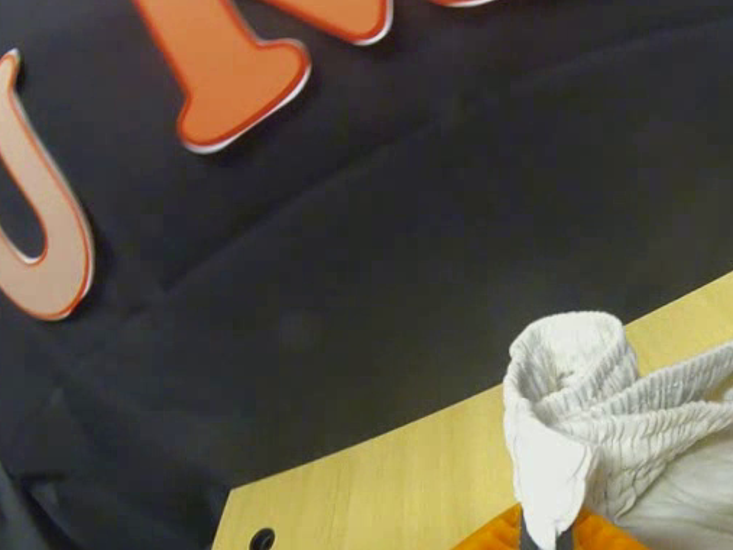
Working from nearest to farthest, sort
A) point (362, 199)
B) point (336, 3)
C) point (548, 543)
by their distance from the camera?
point (548, 543) → point (336, 3) → point (362, 199)

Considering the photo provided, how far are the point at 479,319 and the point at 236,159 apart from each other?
277 mm

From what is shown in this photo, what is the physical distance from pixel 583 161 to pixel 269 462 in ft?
1.917

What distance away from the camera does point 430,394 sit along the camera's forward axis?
51.1cm

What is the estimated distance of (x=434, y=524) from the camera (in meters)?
0.392

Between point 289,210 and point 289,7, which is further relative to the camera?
point 289,210

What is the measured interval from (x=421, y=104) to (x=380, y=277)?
17.1 cm

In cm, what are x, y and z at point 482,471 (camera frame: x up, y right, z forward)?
(-22.3, 10.4, 41.5)

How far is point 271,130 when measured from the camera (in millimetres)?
327

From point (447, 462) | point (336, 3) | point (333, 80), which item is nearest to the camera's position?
point (336, 3)

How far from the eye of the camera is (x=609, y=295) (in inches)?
16.22

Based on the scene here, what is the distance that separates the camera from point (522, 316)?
43.2 centimetres

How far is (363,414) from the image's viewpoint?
0.534 m

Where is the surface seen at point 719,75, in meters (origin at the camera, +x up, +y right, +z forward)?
(0.195, 0.260, 0.259)

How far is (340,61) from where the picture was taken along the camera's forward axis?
292 mm

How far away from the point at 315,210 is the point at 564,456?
0.295 m

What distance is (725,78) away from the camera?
260mm

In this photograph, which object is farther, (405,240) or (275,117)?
(405,240)

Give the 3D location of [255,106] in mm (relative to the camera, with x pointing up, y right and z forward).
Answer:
(135, -90, 314)

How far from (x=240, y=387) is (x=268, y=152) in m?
0.302

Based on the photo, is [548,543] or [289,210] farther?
[289,210]

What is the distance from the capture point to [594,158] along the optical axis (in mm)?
322

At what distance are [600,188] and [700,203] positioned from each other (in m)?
0.110
